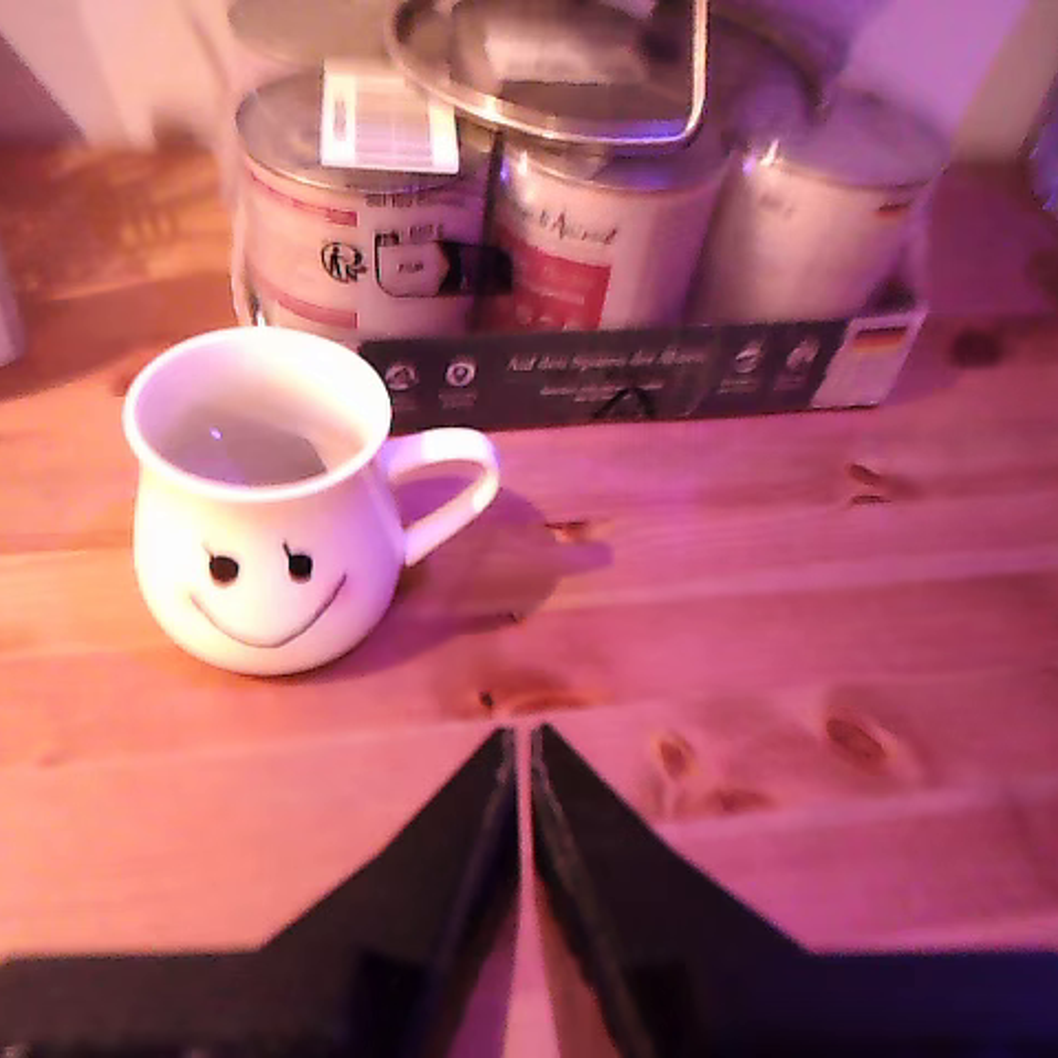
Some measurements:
(1) How do the coffee cup at pixel (263, 532) and the wooden table at pixel (827, 596) compare, which is closer to the camera?
Solution: Looking at the coffee cup at pixel (263, 532) and the wooden table at pixel (827, 596), the camera sits closer to the coffee cup.
(2) From this photo, how wide is the coffee cup at pixel (263, 532) (cm)?
Solution: To fit around the coffee cup at pixel (263, 532), the fingers should spread 11.1 centimetres.
